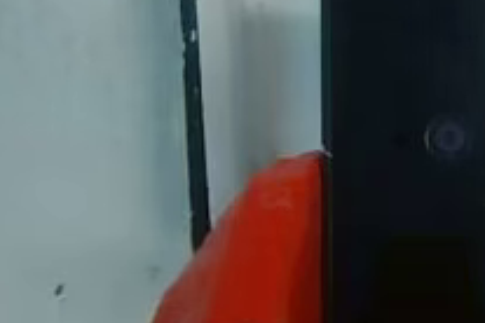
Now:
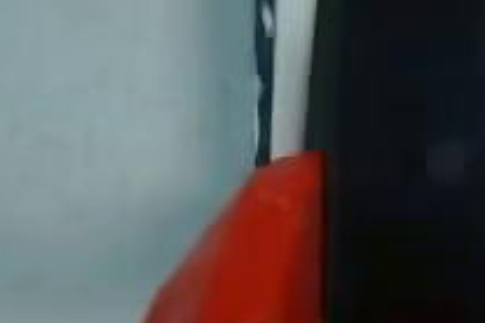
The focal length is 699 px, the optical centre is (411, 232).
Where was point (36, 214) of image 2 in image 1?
out of view
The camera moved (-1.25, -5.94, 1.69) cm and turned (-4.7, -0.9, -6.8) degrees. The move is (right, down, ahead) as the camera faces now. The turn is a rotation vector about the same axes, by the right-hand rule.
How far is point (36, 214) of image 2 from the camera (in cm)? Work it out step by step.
Same point in image 1: out of view, so can't triangulate
Depth ≈ 13.0 cm
